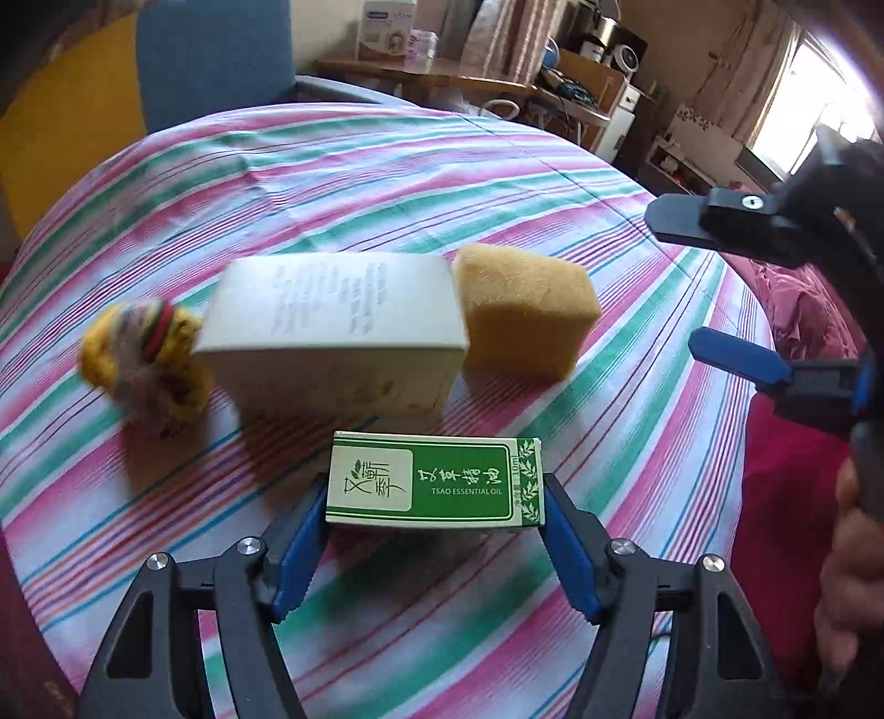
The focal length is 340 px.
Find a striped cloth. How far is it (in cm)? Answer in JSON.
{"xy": [635, 420], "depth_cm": 17.3}
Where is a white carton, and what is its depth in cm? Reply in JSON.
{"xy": [336, 327], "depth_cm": 11.0}
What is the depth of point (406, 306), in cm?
12.0
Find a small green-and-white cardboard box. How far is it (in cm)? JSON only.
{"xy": [433, 480], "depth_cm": 10.2}
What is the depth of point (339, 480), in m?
0.099
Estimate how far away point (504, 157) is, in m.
0.335
